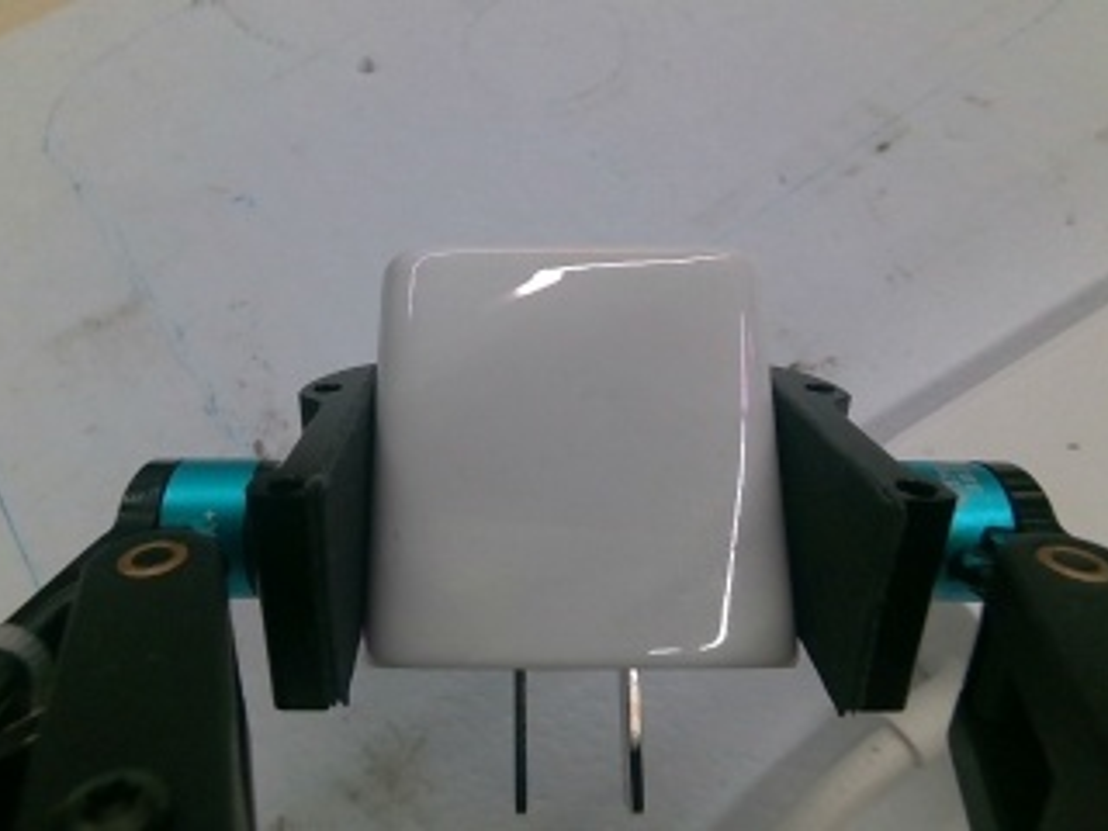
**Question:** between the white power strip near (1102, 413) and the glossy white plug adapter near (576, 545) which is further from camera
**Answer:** the white power strip

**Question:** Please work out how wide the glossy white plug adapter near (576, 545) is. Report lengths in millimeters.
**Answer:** 41 millimetres

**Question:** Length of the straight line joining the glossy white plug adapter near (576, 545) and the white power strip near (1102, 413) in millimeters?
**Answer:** 121 millimetres

